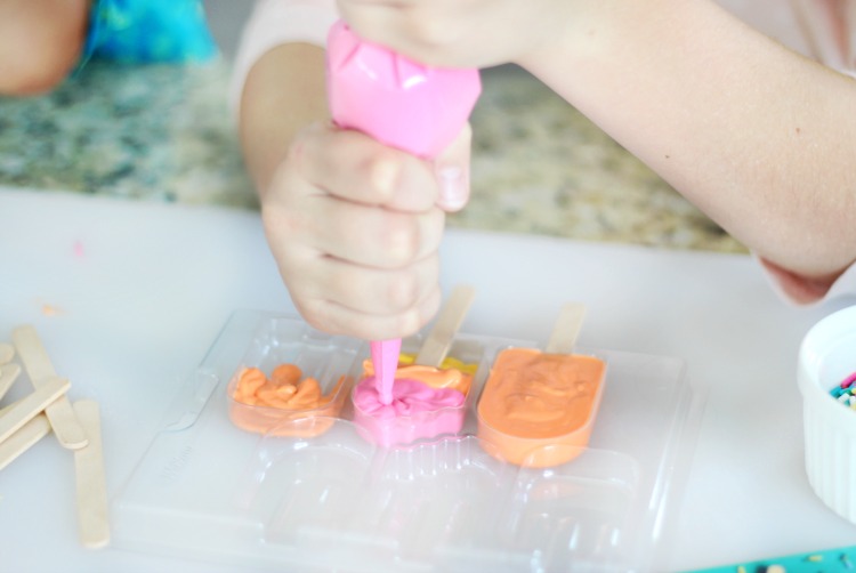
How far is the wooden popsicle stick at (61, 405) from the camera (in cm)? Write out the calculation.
Edges: (18, 326), (77, 449)
True size ≈ 7.8 cm
Apparent size = √((77 − 18)² + (449 − 326)²) = 136 px
Focal length ≈ 1090 px
Depth = focal length × true size ÷ apparent size = 1090 × 7.8 ÷ 136 = 62.5 cm
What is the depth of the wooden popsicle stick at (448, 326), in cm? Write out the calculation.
Edges: (466, 285), (427, 366)
True size ≈ 5.4 cm
Apparent size = √((466 − 427)² + (366 − 285)²) = 90 px
Depth = focal length × true size ÷ apparent size = 1090 × 5.4 ÷ 90 = 65.4 cm
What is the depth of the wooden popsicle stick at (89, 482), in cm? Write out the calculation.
Edges: (83, 399), (95, 548)
True size ≈ 7.6 cm
Apparent size = √((95 − 83)² + (548 − 399)²) = 149 px
Depth = focal length × true size ÷ apparent size = 1090 × 7.6 ÷ 149 = 55.6 cm
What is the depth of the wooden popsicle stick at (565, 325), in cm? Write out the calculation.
Edges: (576, 302), (557, 354)
True size ≈ 3.2 cm
Apparent size = √((576 − 557)² + (354 − 302)²) = 55 px
Depth = focal length × true size ÷ apparent size = 1090 × 3.2 ÷ 55 = 63.4 cm
